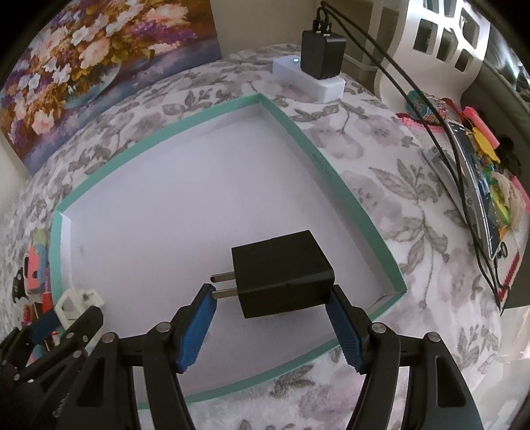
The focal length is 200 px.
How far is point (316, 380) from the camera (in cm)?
11.5
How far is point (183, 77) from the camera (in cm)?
27.0
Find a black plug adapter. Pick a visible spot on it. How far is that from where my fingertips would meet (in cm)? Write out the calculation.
Where the fingertips would meet: at (270, 289), depth ~ 12.9 cm
Black plug adapter: at (284, 274), depth ~ 10.1 cm
Ahead = object depth - fingertip depth = 10.1 - 12.9 = -2.8 cm
Right of the fingertips ~ 0.7 cm
Down from the fingertips ~ -1.6 cm
Distance = sqrt(ahead**2 + right**2 + down**2) = sqrt((-2.8)**2 + 0.7**2 + (-1.6)**2) = 3.3 cm
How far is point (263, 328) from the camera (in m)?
0.130
